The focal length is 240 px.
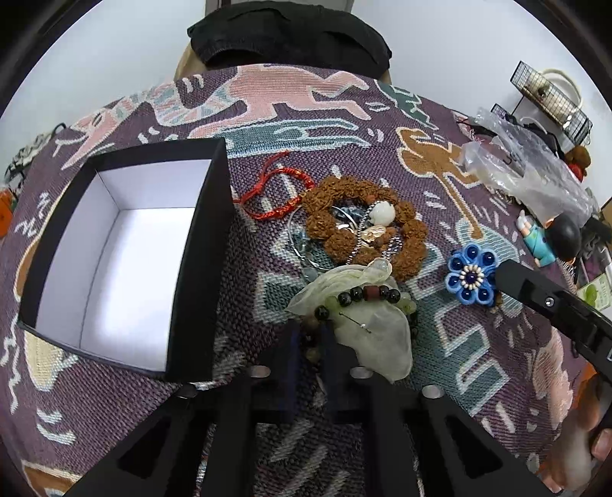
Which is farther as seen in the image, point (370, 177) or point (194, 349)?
point (370, 177)

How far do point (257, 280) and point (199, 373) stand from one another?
0.213 feet

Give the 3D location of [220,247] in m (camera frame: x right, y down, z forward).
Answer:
(-0.049, -0.010, 0.125)

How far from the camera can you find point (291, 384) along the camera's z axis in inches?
2.91

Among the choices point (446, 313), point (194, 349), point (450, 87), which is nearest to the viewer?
point (194, 349)

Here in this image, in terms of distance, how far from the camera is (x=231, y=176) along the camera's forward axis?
0.174m

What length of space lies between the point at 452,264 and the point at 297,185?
0.421ft

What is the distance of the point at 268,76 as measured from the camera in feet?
0.786

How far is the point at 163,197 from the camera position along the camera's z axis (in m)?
0.134

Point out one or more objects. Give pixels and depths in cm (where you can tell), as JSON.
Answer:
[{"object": "red cord bracelet", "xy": [275, 195]}, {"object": "small doll", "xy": [550, 237]}, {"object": "black garment", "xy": [291, 34]}, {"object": "dark bead bracelet", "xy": [359, 296]}, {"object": "pale green pouch", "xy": [367, 328], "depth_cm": 11.6}, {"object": "blue flower ornament", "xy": [472, 279], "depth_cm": 11.7}]

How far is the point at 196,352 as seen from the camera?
85 mm

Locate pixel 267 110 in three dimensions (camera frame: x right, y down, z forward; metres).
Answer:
(-0.049, -0.185, 0.233)

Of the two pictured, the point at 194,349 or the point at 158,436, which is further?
the point at 194,349

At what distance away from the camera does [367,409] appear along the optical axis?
2.45 inches

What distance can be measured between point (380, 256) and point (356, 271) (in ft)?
0.059

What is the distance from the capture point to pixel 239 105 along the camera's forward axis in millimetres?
233

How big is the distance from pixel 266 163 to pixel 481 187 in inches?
11.01

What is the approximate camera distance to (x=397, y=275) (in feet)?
0.464
